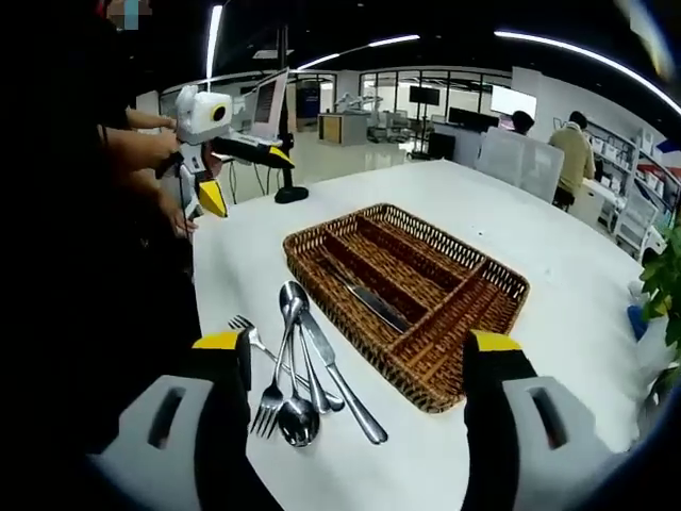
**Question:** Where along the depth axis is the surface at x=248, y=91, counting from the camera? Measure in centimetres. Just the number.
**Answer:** 484.9

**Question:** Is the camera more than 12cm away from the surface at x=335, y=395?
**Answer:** yes

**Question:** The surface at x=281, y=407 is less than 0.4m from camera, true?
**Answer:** yes

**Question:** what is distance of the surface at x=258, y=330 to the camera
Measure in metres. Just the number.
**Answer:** 0.274

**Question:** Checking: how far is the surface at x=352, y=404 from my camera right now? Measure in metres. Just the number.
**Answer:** 0.198

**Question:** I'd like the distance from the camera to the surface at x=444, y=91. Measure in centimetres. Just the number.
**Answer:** 424.8

